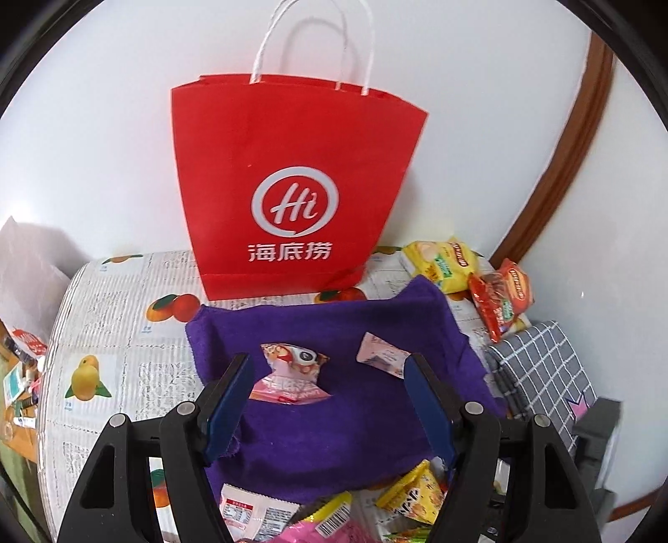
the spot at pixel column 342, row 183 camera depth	9.1 in
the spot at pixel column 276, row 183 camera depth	8.4 in
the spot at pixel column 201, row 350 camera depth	9.6 in
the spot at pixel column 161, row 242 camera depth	13.9 in
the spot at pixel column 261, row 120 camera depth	6.4 in
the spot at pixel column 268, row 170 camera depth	7.9 in
